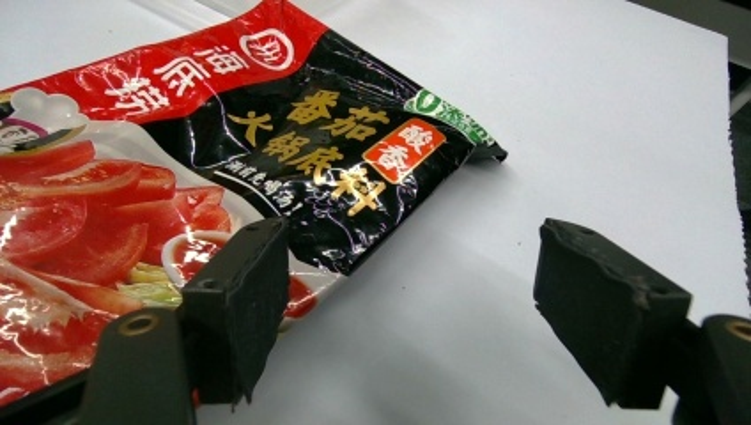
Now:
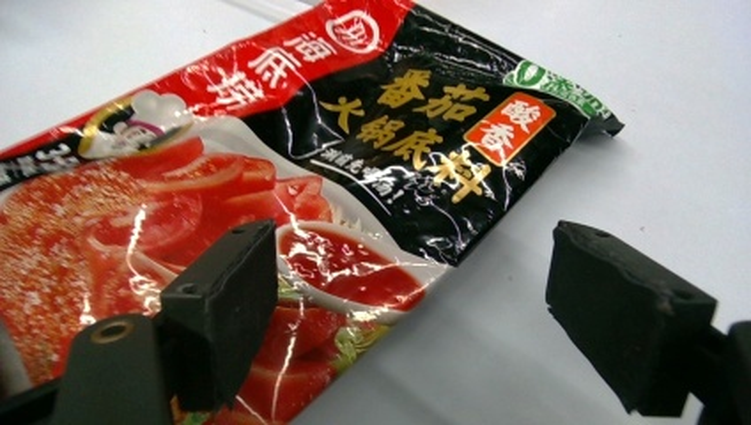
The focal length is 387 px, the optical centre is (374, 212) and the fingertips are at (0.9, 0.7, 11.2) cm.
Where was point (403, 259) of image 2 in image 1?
[297, 268]
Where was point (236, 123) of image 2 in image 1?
[135, 129]
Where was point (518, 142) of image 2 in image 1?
[411, 162]
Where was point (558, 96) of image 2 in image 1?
[449, 123]
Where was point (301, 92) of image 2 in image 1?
[209, 104]
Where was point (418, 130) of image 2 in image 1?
[322, 147]
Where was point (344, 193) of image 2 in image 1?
[244, 204]
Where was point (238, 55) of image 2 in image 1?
[142, 61]
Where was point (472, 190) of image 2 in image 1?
[367, 204]
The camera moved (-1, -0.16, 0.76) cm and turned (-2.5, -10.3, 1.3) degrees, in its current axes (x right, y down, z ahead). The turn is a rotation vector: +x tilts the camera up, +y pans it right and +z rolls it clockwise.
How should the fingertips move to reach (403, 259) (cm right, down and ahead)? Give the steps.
In image 1: (297, 268)
Lens distortion: small
Without the rotation = (297, 268) rotated by (2.5, 10.3, -1.3) degrees = (369, 251)
Parallax in x = 369 - 403 = -34 px
Pixels from centre = 369 - 374 = -5 px
Depth = (focal length * move right - pixels from centre * move ahead) / parallax = (387 * (-1) - (-5) * 0.76) / (-34) = (-387 - (-3.8)) / (-34) = -383.2 / (-34) = 11.3 cm
Right of the camera = (x - centre x) * depth / focal length = (403 - 374) * 11.3 / 387 = 0.8 cm
Down from the camera = (y - centre y) * depth / focal length = (259 - 212) * 11.3 / 387 = 1.4 cm
From the fingertips = (right, down, depth) - fingertips = (0.8, 1.4, 11.3) - (0.9, 0.7, 11.2) = (-0.1, 0.7, 0.1) cm
Would the fingertips close on that exact spot? yes
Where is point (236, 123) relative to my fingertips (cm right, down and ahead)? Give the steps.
In image 1: (135, 129)
Lens distortion: small, but the point shifts too little to triangulate reliably
Estimated depth ≈ 14.6 cm
Right of the camera = (x - centre x) * depth / focal length = (236 - 374) * 14.6 / 387 = -5.2 cm
Down from the camera = (y - centre y) * depth / focal length = (123 - 212) * 14.6 / 387 = -3.4 cm
From the fingertips = (right, down, depth) - fingertips = (-5.2, -3.4, 14.6) - (0.9, 0.7, 11.2) = (-6.1, -4.1, 3.4) cm
Would the fingertips close on that exact spot? no
